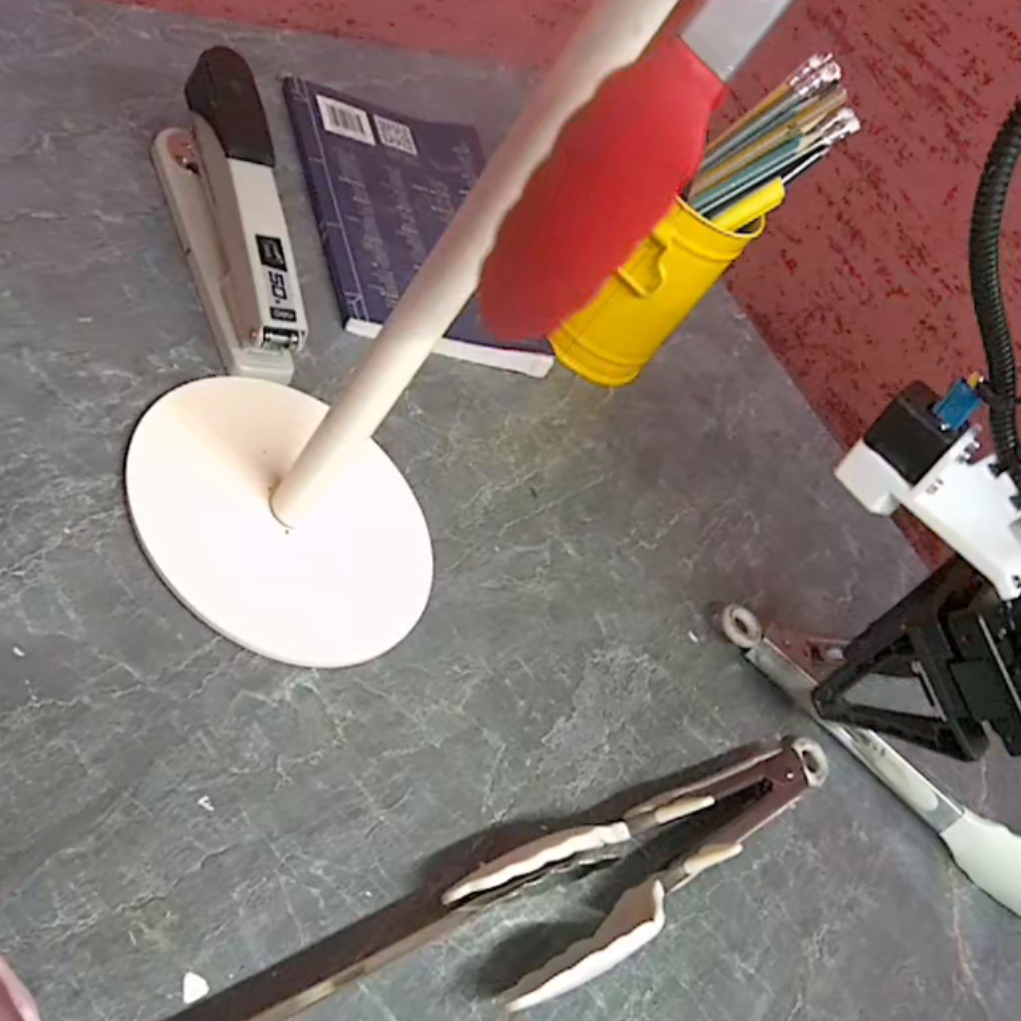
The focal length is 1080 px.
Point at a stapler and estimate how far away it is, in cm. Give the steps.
Position in the image: (217, 158)
Endpoints: (196, 63), (255, 375)
Size in pixels = √((255 − 196)² + (375 − 63)²) = 318 px
Real size ≈ 14.5 cm
Depth = focal length × real size ÷ size in pixels = 1080 × 14.5 ÷ 318 = 49.2 cm
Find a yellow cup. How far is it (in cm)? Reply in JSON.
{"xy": [654, 292], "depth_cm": 59.9}
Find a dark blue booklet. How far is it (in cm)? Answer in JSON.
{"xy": [388, 165], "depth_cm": 63.4}
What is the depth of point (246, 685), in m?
0.408
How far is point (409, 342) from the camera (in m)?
0.383
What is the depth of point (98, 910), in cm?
33.7
